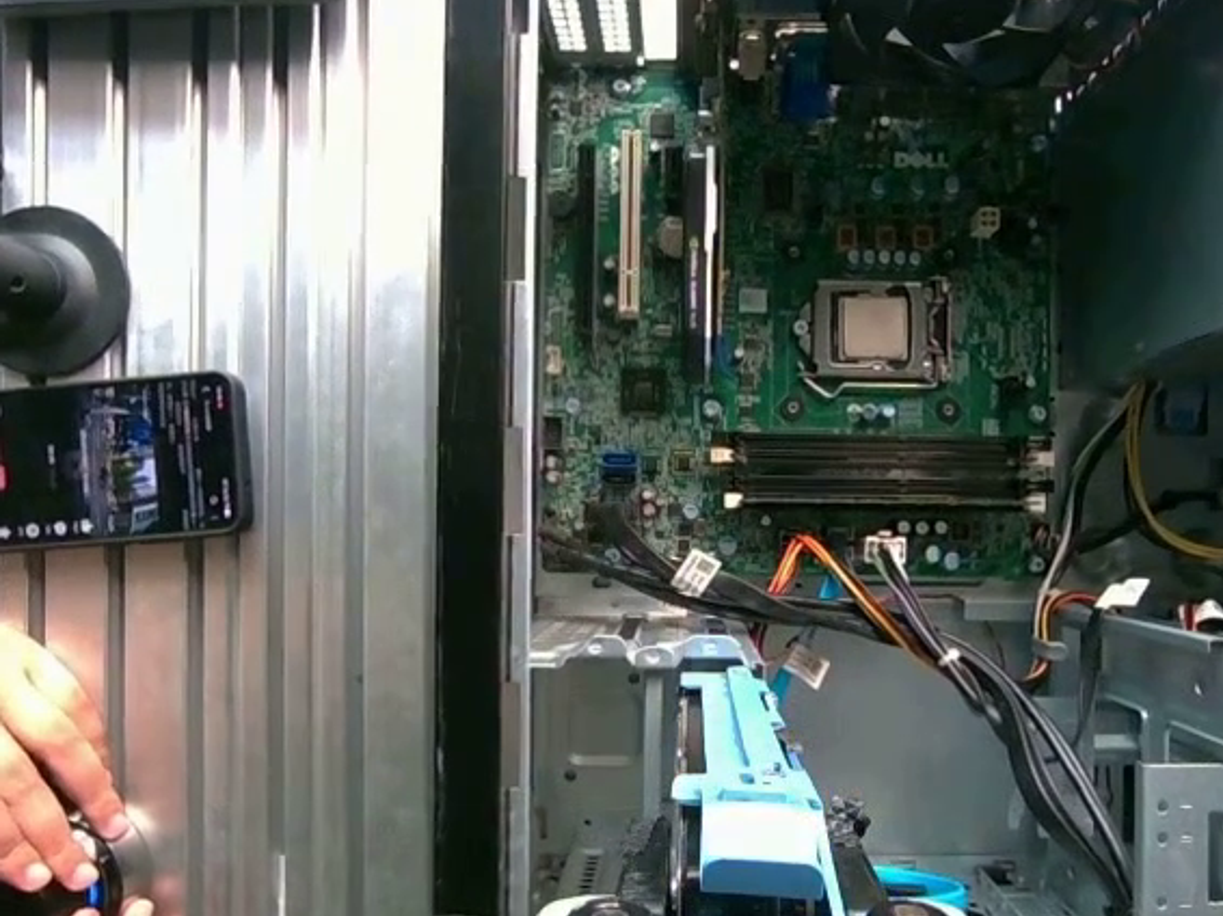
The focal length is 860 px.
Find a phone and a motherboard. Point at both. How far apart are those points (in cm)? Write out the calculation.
Phone: pixel (141, 456), depth ~ 40.8 cm
Motherboard: pixel (794, 303), depth ~ 40.8 cm
Difference across the image ~ 32.2 cm
Depth difference = 40.8 - 40.8 = 0.0 cm
Straight-line distance = sqrt(difference across the image**2 + depth difference**2) = sqrt(32.2**2 + 0.0**2) = 32.2 cm
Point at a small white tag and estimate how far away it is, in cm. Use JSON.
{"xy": [699, 569], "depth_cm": 33.5}
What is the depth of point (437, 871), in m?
0.249
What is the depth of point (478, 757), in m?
0.249
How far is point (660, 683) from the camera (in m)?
0.270
